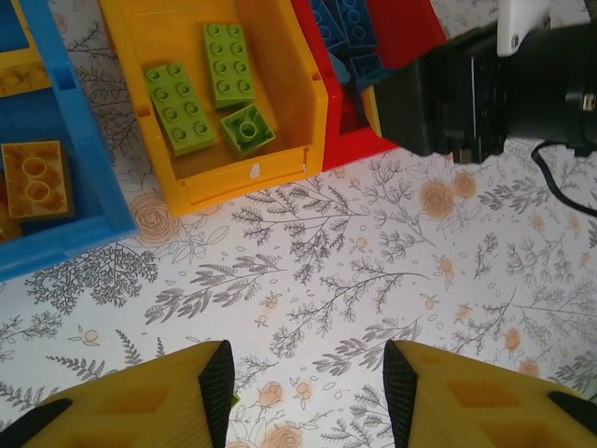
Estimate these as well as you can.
Work out how far the yellow bin at (242, 183) is from the camera's viewpoint.
The depth of the yellow bin at (242, 183) is 10 inches.
Work out how far the blue bin at (84, 158) is from the camera's viewpoint.
The depth of the blue bin at (84, 158) is 7 inches.
Work out how far the lime green bricks at (229, 63) is from the camera's viewpoint.
The depth of the lime green bricks at (229, 63) is 11 inches.
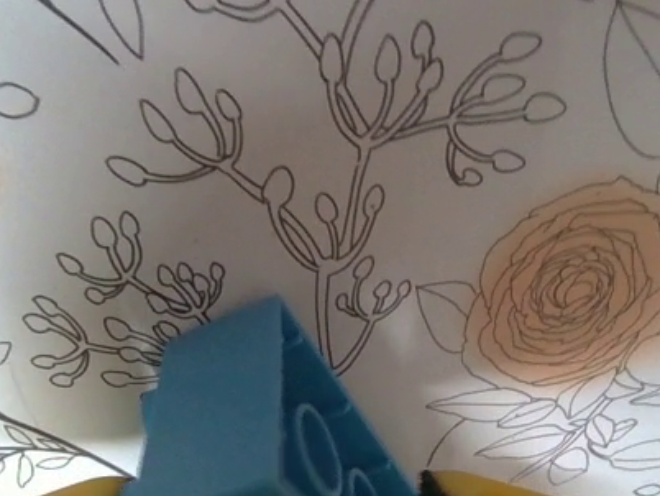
Work out how far the spot at (20, 48) is from the camera's viewpoint.
The depth of the spot at (20, 48) is 3 inches.
Work out how far the blue brick at (268, 473) is from the camera's viewpoint.
The depth of the blue brick at (268, 473) is 3 inches.
Work out how far the spot at (378, 179) is from the camera's viewpoint.
The depth of the spot at (378, 179) is 4 inches.
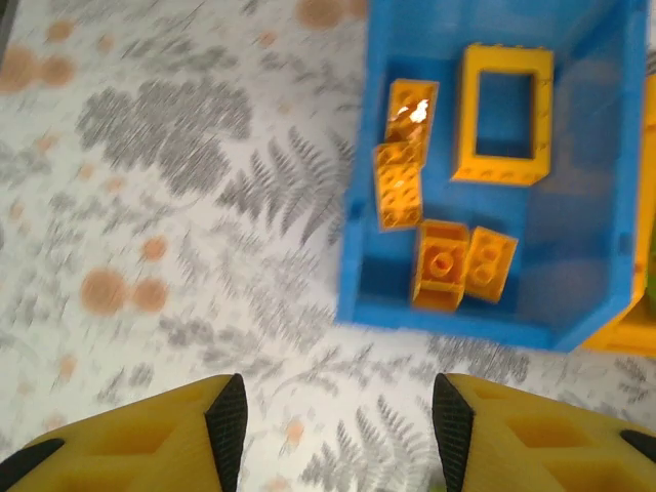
Work out how far the blue container at (461, 316) is from the camera's viewpoint.
The depth of the blue container at (461, 316) is 10 inches.
Work out how far the spot at (54, 178) is from the camera's viewpoint.
The depth of the spot at (54, 178) is 14 inches.
Work out how far the spot at (244, 70) is from the camera's viewpoint.
The depth of the spot at (244, 70) is 14 inches.
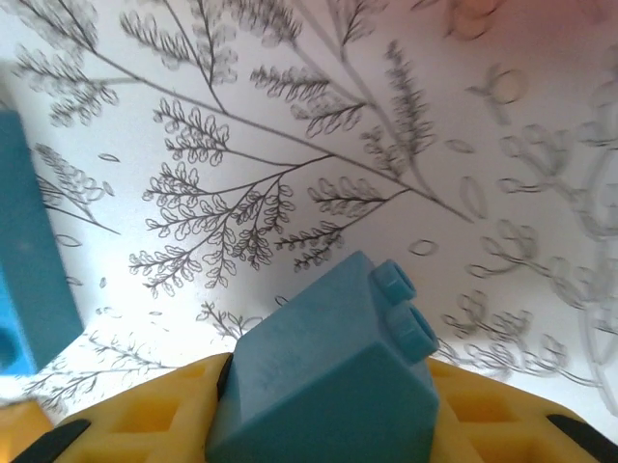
Work out how far the blue lego at (323, 376) is from the camera's viewpoint.
The depth of the blue lego at (323, 376) is 2 inches.
Work out how far the spot at (247, 24) is from the camera's viewpoint.
The depth of the spot at (247, 24) is 3 inches.
Work out how far the spot at (197, 279) is from the camera's viewpoint.
The depth of the spot at (197, 279) is 4 inches.
